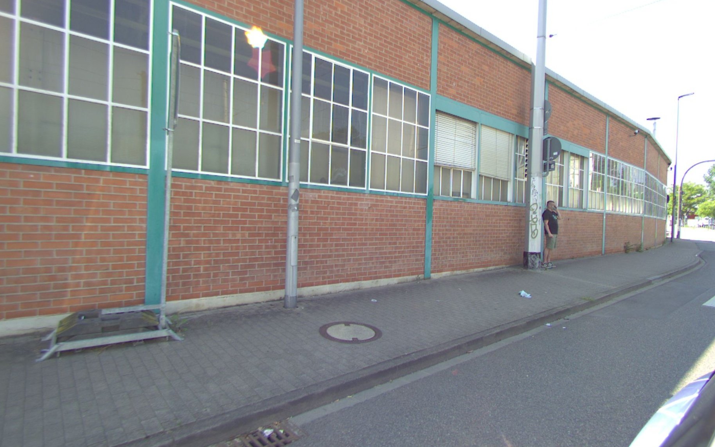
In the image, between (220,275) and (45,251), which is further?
(220,275)

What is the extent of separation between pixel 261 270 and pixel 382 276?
2.39 metres

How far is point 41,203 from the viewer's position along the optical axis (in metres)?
3.95

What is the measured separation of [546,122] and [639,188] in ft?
29.3

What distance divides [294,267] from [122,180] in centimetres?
249

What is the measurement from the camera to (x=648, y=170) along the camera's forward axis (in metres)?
17.3

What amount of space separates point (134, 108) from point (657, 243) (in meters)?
24.6

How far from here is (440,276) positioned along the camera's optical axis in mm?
8084

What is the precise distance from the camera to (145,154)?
4538 mm

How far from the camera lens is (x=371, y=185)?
716 cm

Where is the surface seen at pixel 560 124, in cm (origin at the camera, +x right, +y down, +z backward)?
(606, -285, -1160)

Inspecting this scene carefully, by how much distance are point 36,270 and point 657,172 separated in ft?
81.4

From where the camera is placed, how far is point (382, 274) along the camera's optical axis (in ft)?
23.1

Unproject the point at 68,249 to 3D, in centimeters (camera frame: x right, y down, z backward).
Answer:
(-303, 26, -411)

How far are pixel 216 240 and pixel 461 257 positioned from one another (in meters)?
5.41

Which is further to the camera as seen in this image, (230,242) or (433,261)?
(433,261)

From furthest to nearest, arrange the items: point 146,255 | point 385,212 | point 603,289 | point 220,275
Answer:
point 603,289
point 385,212
point 220,275
point 146,255

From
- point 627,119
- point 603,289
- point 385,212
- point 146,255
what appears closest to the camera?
point 146,255

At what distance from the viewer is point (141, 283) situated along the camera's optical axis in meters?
4.54

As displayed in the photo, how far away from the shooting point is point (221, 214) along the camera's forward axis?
513 centimetres

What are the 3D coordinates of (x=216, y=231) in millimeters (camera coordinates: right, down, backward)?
(-1840, 99, -5087)

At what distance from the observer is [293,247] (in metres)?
5.37

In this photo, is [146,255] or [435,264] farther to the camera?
[435,264]
